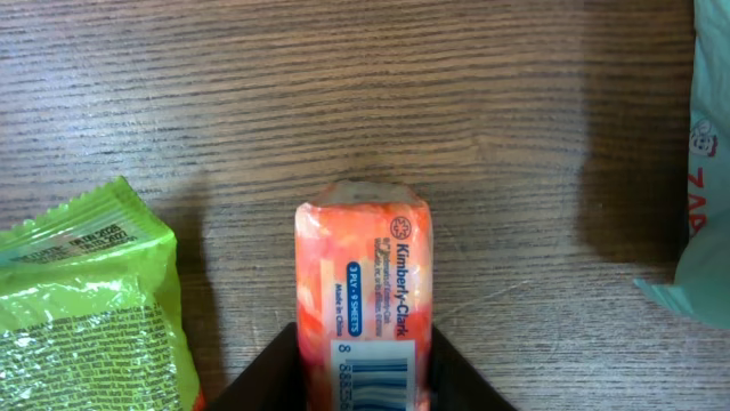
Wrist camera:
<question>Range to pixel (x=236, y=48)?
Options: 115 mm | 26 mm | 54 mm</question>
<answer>115 mm</answer>
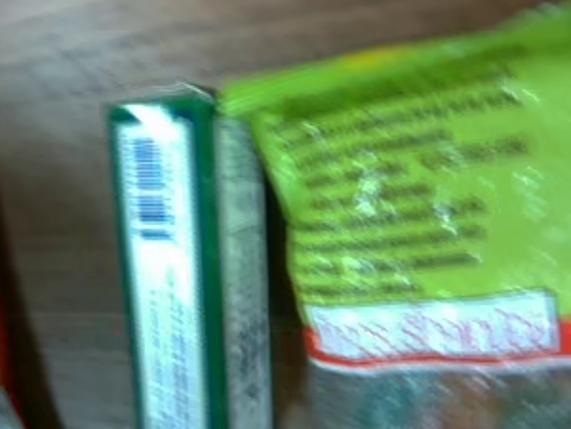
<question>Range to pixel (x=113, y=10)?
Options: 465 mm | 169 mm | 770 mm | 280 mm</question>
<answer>169 mm</answer>
